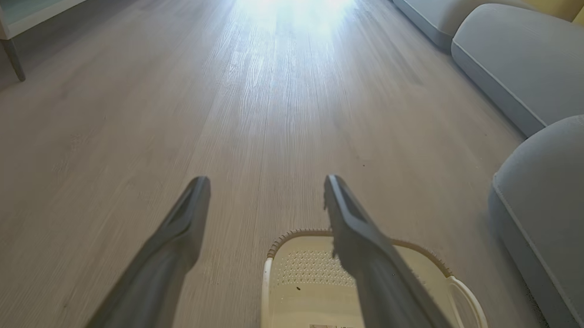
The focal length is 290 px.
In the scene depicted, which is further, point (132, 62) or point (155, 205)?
point (132, 62)

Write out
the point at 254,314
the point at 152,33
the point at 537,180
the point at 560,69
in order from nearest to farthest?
the point at 254,314 → the point at 537,180 → the point at 560,69 → the point at 152,33

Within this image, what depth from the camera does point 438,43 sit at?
5.787 ft

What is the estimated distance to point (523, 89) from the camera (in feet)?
3.729

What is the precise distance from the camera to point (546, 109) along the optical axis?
104.2cm

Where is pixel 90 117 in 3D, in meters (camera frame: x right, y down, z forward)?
(-0.584, -0.134, 0.788)

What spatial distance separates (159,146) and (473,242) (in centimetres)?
84.0

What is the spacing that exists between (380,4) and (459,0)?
3.072ft

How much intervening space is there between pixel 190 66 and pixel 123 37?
14.77 inches

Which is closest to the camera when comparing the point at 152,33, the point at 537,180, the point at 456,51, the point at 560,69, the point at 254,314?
the point at 254,314

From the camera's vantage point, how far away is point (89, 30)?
1.166m

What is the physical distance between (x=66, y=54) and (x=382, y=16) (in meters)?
2.032

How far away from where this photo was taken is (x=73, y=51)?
1.028 m

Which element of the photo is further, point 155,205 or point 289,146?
point 289,146

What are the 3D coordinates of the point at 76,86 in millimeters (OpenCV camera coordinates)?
(-707, -253, 877)

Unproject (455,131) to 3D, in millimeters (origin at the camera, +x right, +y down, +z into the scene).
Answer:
(617, -124, 1109)

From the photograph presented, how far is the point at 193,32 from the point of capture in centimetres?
134.4

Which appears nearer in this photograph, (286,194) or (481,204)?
(286,194)

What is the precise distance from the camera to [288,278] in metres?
0.543

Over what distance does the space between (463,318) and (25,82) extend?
128.2 centimetres

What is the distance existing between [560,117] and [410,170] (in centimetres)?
58.9

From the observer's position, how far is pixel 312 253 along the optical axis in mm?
509

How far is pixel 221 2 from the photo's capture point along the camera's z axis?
1726 mm
